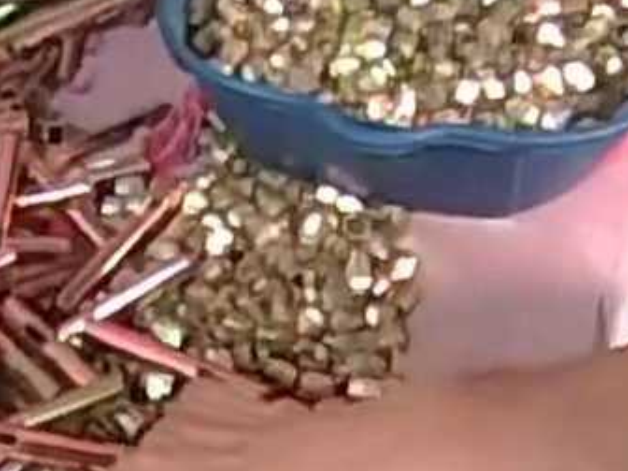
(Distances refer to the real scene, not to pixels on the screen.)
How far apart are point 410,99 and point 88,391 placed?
187mm

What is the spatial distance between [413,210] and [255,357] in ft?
0.388

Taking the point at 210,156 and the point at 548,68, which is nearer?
the point at 548,68

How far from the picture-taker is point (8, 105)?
0.631 meters

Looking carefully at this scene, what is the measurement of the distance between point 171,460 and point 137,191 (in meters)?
0.228

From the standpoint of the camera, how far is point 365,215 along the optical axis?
620 mm

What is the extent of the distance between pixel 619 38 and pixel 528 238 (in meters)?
0.098

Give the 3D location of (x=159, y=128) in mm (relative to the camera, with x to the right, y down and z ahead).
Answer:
(-77, -54, 679)

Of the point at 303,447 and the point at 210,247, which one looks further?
the point at 210,247

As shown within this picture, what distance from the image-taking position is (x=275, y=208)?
1.998 feet

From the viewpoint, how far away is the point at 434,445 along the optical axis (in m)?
0.413

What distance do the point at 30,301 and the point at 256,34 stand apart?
0.158m

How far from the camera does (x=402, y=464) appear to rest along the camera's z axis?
1.348 feet

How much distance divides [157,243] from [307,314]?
0.082 metres

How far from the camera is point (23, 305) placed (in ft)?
1.810

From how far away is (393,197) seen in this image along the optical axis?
62.4 centimetres

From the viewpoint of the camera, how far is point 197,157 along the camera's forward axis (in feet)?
2.191

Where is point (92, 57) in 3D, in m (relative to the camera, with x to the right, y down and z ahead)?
(-0.122, -0.098, 0.740)

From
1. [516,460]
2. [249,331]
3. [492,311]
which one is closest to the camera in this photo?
[516,460]

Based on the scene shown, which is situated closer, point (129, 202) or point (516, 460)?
point (516, 460)

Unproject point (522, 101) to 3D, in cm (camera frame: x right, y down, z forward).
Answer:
(8.9, -5.8, 59.5)

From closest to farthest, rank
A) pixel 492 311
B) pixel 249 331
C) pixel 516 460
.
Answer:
pixel 516 460 → pixel 249 331 → pixel 492 311

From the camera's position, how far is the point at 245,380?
53.8cm
